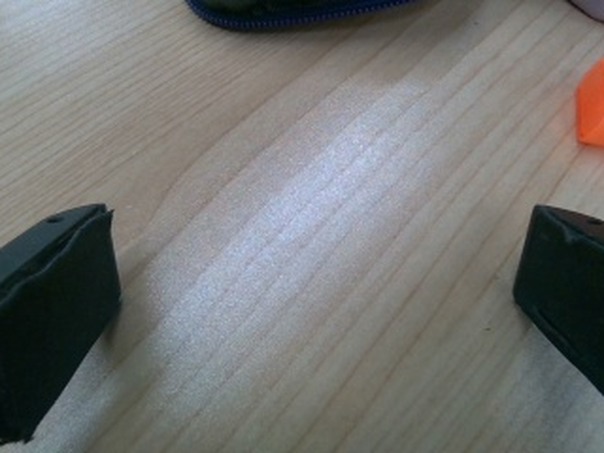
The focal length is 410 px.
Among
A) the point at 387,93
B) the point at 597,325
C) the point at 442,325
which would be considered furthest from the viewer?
the point at 387,93

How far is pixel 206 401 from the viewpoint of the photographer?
0.087 m

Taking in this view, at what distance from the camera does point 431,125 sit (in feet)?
0.383

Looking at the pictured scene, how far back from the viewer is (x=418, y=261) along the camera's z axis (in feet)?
0.331

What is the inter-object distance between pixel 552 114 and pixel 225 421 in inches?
4.72

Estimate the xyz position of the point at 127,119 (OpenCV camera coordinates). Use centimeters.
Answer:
(-4.9, -3.0, 11.4)

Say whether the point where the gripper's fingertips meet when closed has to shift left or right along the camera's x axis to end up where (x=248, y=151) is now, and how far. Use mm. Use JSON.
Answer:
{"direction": "left", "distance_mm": 21}

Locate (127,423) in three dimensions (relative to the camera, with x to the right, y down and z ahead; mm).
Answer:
(-37, 42, 85)

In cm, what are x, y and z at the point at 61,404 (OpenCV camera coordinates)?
(-5.2, 3.8, 8.6)

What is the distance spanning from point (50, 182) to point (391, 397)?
100mm

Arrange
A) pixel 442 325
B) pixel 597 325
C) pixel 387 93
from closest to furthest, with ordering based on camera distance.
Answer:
pixel 597 325 → pixel 442 325 → pixel 387 93

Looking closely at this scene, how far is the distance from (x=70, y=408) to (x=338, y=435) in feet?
0.188

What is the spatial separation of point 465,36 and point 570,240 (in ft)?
0.276

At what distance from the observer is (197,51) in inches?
4.91

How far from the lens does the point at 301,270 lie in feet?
0.325

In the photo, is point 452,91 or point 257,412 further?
point 452,91

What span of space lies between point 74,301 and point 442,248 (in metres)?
0.082

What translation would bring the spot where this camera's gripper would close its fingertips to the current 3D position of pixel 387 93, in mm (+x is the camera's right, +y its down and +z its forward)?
(18, -41, 9)

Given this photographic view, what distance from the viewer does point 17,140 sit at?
111mm

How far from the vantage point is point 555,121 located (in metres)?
0.118

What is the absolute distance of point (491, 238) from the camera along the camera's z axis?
0.104 m

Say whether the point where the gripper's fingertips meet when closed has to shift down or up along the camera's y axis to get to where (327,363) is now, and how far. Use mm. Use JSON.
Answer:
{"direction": "down", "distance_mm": 28}

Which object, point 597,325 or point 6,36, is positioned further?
point 6,36

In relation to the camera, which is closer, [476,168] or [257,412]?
[257,412]

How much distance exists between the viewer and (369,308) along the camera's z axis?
96 millimetres

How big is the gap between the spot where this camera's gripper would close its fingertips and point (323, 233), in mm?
9
